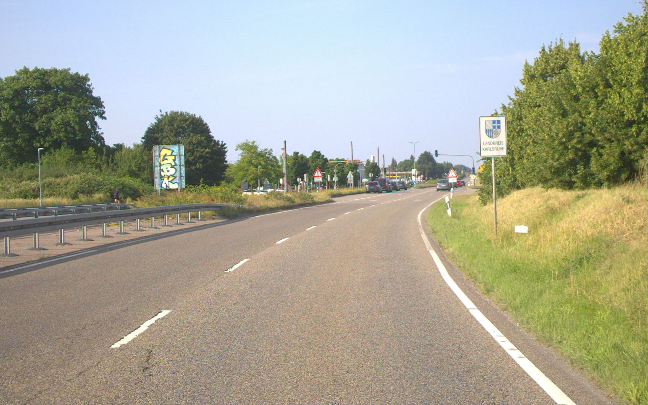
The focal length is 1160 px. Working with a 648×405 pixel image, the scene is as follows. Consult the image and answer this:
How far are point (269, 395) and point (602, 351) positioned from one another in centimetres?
291

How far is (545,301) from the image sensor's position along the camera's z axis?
523 inches

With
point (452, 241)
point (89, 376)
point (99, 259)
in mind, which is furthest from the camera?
point (452, 241)

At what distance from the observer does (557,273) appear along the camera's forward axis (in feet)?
54.0

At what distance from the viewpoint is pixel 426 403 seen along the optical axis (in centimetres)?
796

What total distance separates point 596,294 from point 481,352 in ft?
11.3

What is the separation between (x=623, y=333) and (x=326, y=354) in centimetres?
263

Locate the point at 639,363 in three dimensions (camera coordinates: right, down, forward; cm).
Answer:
(240, 124, 875)

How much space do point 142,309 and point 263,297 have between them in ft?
7.01

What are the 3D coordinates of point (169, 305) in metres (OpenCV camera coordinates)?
(-1.84, 1.29, 13.97)

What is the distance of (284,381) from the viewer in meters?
8.95

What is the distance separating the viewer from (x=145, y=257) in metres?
22.4

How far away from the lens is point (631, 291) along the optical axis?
41.2ft

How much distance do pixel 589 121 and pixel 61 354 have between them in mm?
25832

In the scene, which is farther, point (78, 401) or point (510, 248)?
point (510, 248)

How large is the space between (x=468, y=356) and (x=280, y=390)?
2491 millimetres

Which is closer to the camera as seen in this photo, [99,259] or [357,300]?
[357,300]

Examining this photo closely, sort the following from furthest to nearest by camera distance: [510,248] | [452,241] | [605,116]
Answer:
[605,116], [452,241], [510,248]

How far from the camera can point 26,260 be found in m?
21.8

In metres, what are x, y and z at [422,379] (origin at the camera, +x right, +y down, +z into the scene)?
(0.79, 1.41, 9.01)

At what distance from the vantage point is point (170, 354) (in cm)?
1015

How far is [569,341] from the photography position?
34.0 feet

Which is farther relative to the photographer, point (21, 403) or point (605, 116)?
point (605, 116)
